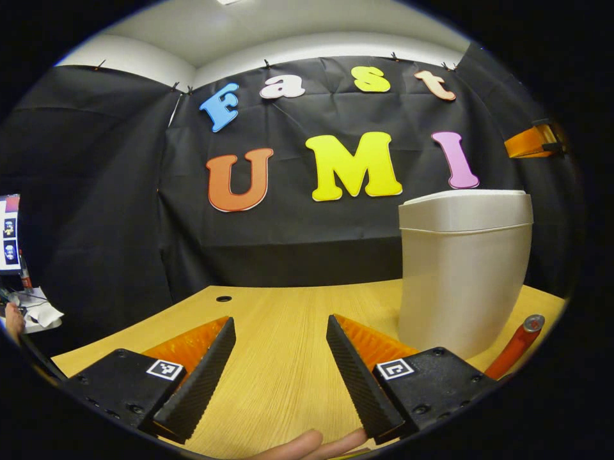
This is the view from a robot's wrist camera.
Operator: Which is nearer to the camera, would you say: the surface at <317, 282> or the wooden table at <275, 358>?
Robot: the wooden table at <275, 358>
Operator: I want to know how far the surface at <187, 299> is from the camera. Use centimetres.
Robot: 56.1 centimetres
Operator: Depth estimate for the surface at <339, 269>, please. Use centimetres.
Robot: 73.8 centimetres
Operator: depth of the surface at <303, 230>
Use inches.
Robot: 29.3 inches
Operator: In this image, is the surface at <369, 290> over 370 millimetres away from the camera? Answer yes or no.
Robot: yes
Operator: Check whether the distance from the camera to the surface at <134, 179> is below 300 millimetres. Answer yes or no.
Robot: no
